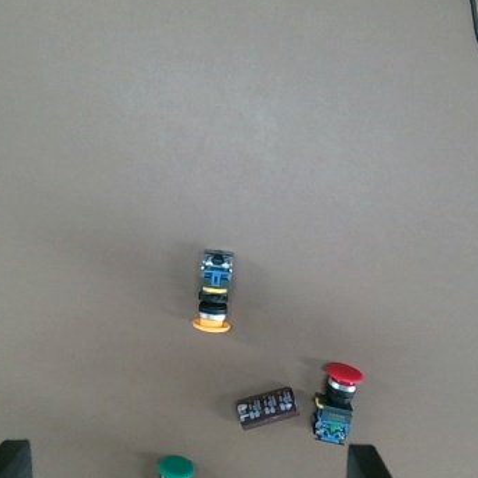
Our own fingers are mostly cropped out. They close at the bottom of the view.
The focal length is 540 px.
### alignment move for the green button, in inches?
1.7 inches to the left, 8.2 inches down.

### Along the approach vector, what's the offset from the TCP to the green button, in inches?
Roughly 15.3 inches.

